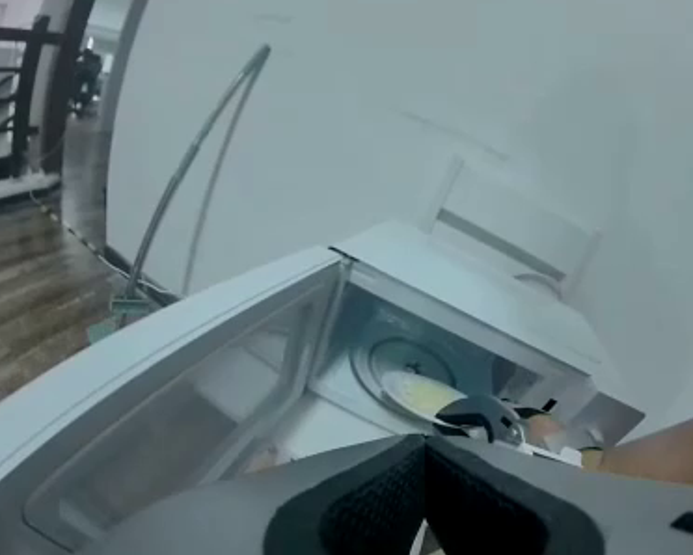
The plate near [414, 392] appears at a camera distance of 0.413 m.
Point [230, 215] appears at a camera distance of 0.836 m.
Point [390, 399] appears at a camera distance of 0.396 m.
Point [582, 99] appears at a camera distance of 0.394 m.
